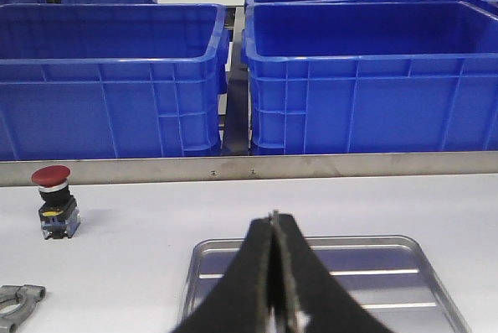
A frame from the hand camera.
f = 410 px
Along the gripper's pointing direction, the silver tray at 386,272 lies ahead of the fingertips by 23.1 cm.
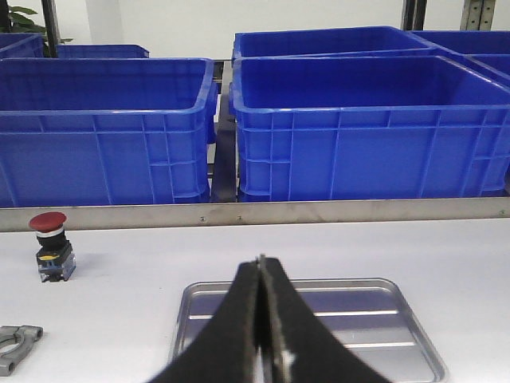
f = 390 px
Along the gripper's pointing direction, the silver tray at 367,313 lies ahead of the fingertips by 23.1 cm.
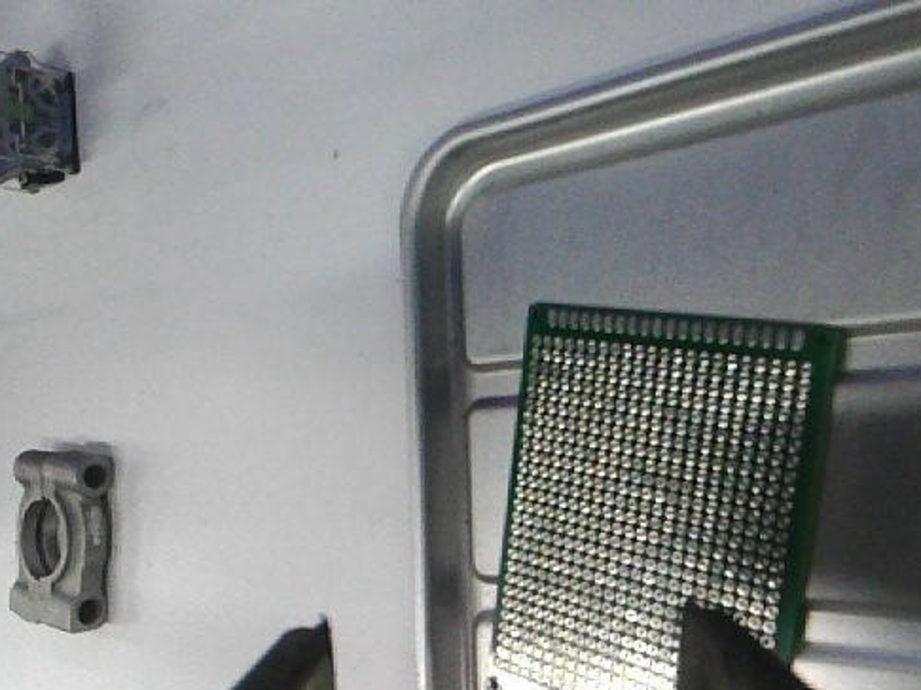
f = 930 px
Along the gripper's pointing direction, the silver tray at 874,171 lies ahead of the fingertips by 5.6 cm.
